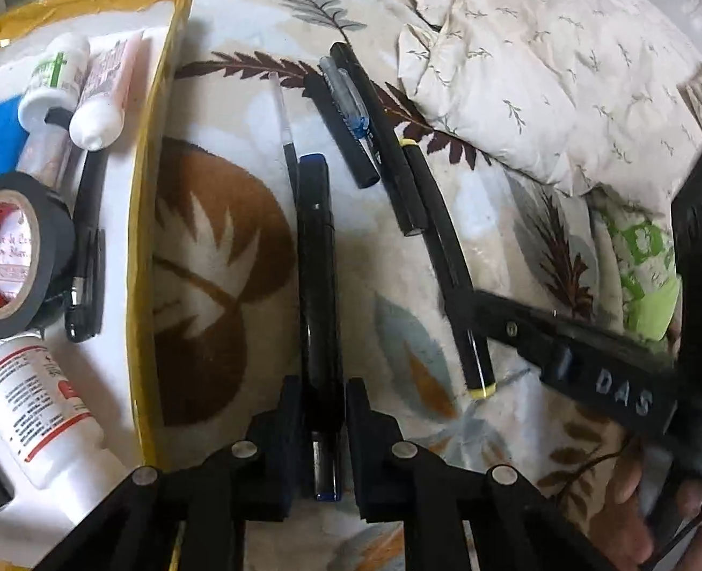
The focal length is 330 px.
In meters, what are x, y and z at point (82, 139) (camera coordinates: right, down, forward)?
(-0.099, -0.057, 0.085)

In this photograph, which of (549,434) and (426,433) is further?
(549,434)

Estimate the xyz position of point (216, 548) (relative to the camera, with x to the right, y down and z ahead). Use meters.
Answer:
(-0.023, 0.047, 0.042)

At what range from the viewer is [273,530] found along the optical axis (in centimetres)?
10.4

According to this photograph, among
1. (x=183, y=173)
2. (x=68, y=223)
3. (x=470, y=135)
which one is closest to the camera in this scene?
(x=68, y=223)

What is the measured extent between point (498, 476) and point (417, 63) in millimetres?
252

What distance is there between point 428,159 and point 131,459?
21.7 centimetres

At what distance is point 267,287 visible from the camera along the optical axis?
0.434 ft

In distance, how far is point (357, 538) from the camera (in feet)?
0.379

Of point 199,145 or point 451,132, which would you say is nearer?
point 199,145

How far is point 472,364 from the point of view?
15.7cm

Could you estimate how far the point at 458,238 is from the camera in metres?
0.185

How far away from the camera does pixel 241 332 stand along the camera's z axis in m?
0.123

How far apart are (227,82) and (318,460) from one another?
19.3 cm

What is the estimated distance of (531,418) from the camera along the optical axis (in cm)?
17.0

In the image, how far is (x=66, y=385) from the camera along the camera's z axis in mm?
72

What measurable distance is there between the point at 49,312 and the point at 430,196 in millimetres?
183

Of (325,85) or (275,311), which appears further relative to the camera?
(325,85)

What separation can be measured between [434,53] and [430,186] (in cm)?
11.7

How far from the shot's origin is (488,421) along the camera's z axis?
0.516 ft

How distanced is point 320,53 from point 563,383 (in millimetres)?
229

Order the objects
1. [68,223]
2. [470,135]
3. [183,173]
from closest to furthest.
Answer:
[68,223]
[183,173]
[470,135]

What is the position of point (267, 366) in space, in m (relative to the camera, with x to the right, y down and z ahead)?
(-0.032, 0.031, 0.124)
